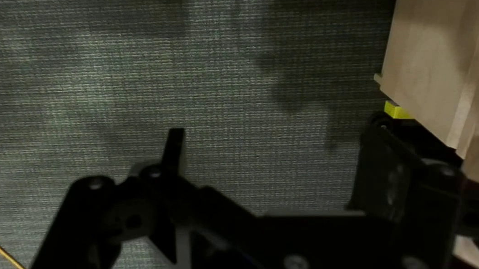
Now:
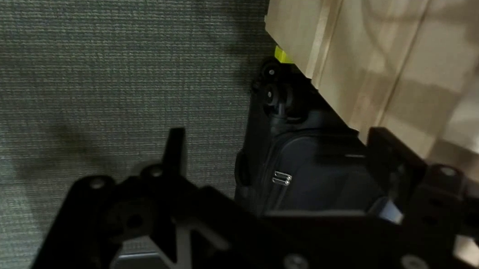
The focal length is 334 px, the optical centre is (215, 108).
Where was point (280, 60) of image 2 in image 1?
[393, 115]
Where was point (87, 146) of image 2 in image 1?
hidden
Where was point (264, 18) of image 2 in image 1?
[374, 77]
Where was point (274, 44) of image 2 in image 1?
[383, 99]
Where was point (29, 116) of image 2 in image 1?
hidden
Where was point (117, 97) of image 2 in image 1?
[232, 153]
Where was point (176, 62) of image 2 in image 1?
[287, 119]
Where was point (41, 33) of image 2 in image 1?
[171, 101]
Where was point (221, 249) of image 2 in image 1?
on the gripper
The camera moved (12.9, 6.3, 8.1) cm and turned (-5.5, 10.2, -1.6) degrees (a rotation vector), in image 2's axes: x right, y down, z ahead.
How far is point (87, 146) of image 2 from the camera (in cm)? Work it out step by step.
Same point in image 1: hidden, so can't triangulate
Depth by eye ≈ 92.1 cm
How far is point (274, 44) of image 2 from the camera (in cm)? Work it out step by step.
Same point in image 1: (383, 99)
Lens distortion: small
Corrected for the turn = (383, 99) rotated by (5.5, -10.2, 1.6) degrees = (315, 72)
Disparity in x = 315 − 274 = 41 px
Pixels from centre = 315 − 215 = 100 px
Depth = (focal length × move right − pixels from centre × move ahead) ÷ disparity = (334 × 12.9 − 100 × 8.1) ÷ 41 = (4308.6 − 810) ÷ 41 = 3498.6 ÷ 41 = 85.3 cm
